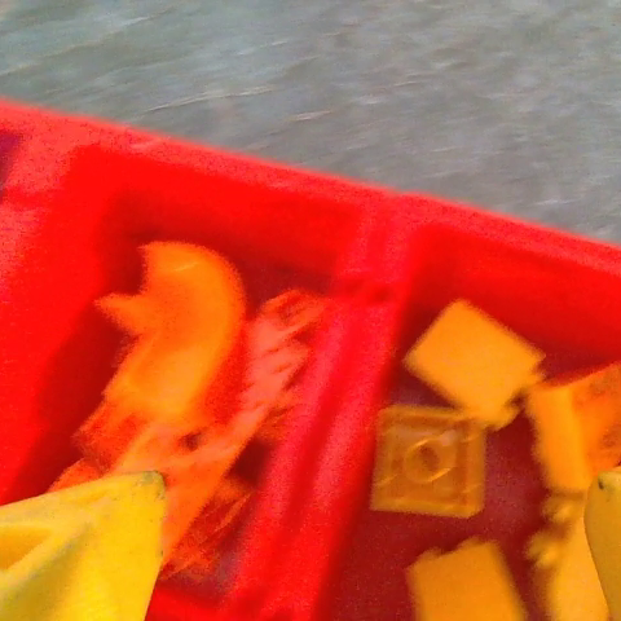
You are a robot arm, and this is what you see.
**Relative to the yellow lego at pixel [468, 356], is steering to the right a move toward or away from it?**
toward

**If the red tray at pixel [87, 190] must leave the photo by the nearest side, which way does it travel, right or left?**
left

